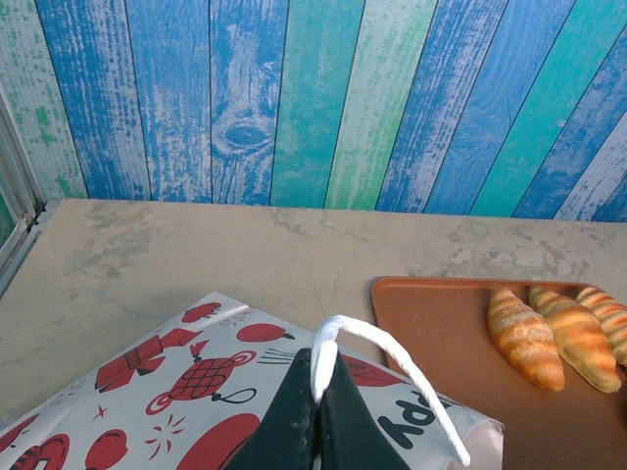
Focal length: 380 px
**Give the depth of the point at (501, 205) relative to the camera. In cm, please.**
72.5

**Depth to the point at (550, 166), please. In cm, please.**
68.2

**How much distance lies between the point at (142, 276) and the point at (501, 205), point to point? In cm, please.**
63.2

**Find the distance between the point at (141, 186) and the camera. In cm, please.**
59.9

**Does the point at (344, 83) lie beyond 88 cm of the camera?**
no

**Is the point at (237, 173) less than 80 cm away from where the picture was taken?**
yes

